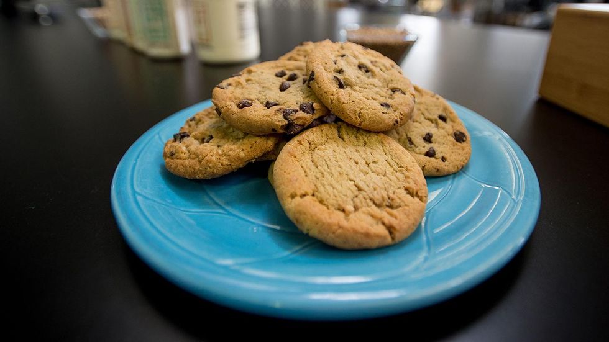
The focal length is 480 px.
Can you tell whether the chocolate chip cookie at (349, 187) is broader than 20cm? (yes/no)
no

In terms of distance to the camera, which is greater: the small bowl or the chocolate chip cookie at (349, 187)?
small bowl

How long is the cookie with dark chips at (268, 99) in actual size? (Unit: centimeters) Leave out the unit.
7

Guess the length of the small bowl. (Unit: centimeters) Leave out the unit.
7

